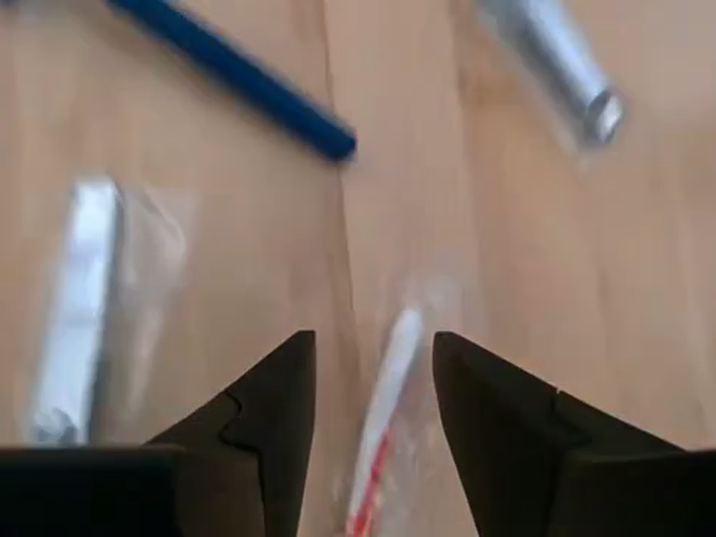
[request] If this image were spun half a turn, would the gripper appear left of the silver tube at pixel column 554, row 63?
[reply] no
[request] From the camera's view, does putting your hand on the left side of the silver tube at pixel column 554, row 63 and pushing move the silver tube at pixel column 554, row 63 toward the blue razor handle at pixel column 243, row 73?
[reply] no
